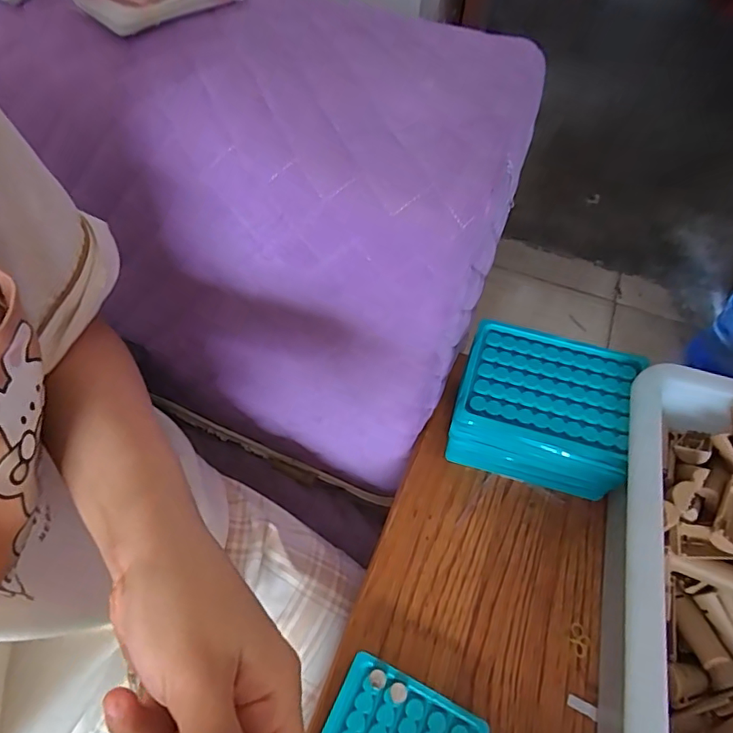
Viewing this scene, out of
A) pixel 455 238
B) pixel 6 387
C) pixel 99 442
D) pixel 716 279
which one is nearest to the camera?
pixel 6 387

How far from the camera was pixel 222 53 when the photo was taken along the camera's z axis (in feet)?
1.181

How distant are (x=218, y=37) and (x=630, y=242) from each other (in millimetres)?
1184

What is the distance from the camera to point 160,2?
14.31 inches

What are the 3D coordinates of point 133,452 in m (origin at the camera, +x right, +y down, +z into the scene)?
(-0.110, 0.041, 0.247)

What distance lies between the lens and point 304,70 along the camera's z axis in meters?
0.361

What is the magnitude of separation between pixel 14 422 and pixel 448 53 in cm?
34.5

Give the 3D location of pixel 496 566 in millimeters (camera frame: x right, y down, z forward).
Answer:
(101, 156, 406)

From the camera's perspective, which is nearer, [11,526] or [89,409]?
[11,526]

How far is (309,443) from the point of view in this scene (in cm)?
51.1

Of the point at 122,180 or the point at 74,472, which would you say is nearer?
the point at 74,472

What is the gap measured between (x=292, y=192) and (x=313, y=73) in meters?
0.095

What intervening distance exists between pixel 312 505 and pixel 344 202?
327 millimetres

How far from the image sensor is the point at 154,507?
215mm

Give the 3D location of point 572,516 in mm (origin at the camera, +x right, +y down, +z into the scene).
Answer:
(170, 124, 429)

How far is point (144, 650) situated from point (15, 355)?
13.7 cm

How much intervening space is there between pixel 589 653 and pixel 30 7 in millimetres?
612

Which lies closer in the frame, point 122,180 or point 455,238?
point 455,238

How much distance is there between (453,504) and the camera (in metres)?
0.433

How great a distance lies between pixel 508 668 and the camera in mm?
368

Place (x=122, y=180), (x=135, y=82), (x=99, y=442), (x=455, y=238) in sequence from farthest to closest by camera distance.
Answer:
1. (x=122, y=180)
2. (x=135, y=82)
3. (x=455, y=238)
4. (x=99, y=442)

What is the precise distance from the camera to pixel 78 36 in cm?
36.5

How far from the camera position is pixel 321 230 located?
0.340 metres
